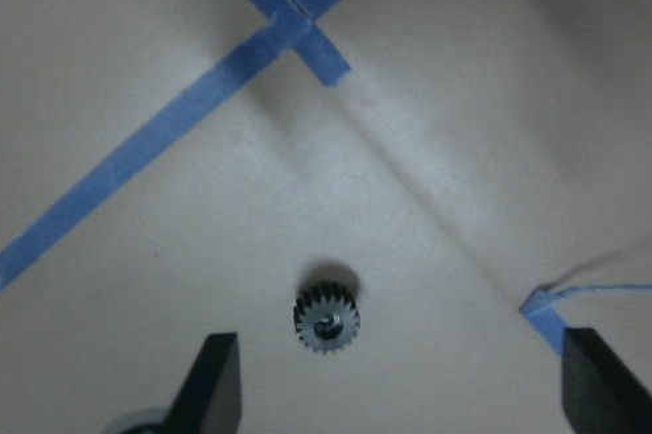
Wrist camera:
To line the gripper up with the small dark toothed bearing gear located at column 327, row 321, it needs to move 2.0 cm left.
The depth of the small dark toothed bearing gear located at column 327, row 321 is 21.2 cm.
